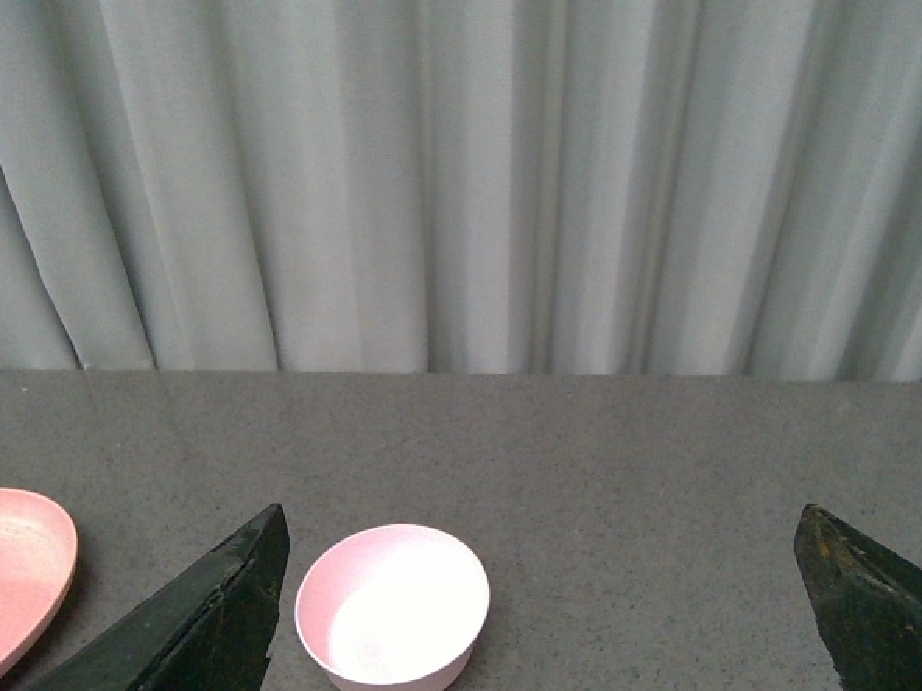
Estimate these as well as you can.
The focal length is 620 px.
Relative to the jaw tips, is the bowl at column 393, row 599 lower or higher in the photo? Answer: The bowl at column 393, row 599 is lower in the photo.
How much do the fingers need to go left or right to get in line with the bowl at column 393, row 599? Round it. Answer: 7 cm to the left, approximately.
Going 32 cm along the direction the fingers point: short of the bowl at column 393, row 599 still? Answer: No.
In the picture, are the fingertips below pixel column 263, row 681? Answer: No.
